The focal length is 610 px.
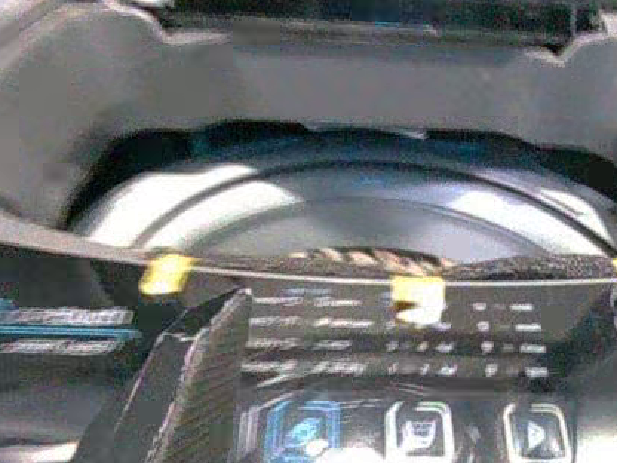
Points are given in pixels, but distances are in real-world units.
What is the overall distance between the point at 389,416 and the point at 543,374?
46 millimetres

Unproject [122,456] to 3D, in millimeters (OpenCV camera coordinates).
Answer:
(-21, 26, 70)

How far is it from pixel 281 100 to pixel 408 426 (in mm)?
349

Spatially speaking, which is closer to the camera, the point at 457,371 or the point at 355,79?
the point at 457,371

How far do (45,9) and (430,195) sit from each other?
32.4 cm

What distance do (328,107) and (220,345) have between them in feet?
1.298

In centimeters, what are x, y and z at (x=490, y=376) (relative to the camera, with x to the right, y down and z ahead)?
(5.1, 4.0, 16.6)

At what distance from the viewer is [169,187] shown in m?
0.490

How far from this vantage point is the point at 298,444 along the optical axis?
154 mm

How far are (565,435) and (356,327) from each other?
0.064m

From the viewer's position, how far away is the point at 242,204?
0.511 m

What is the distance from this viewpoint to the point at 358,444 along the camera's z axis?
6.04 inches

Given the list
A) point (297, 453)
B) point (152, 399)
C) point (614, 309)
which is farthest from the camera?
point (297, 453)

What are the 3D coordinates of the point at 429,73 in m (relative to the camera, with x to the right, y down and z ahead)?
(0.091, -0.119, 0.449)

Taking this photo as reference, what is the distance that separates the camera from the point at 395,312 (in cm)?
17.8

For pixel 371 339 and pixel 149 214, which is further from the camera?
pixel 149 214

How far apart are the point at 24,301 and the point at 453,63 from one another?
13.86 inches

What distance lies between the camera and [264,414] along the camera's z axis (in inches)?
6.23

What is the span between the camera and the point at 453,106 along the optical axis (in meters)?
0.463

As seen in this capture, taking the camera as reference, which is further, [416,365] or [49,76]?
[49,76]

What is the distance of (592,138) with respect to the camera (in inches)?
17.57

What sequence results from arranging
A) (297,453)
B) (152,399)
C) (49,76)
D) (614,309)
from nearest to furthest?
(152,399) → (614,309) → (297,453) → (49,76)

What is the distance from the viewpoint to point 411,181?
0.525m
